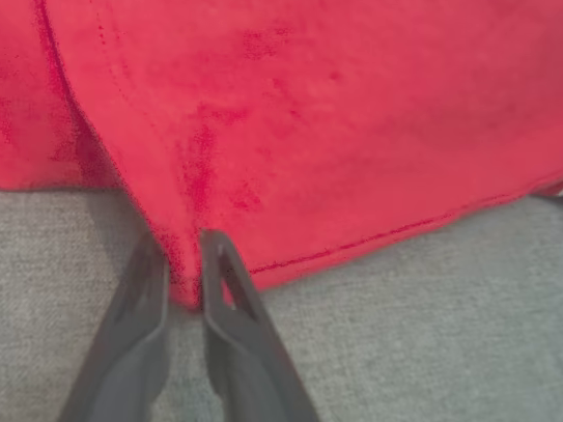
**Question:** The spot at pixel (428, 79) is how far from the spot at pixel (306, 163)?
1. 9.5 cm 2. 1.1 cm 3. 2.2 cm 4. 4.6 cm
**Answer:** 4

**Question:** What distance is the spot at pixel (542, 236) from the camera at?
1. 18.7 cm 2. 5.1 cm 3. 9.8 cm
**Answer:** 1

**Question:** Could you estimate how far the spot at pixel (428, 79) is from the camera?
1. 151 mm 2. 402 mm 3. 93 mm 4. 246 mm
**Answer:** 1

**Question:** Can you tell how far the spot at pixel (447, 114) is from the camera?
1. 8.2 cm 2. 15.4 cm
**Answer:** 2

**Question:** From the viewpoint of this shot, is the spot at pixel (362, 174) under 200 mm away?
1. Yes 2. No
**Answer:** 1

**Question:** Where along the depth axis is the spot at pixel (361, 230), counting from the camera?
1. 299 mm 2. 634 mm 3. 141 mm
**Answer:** 3

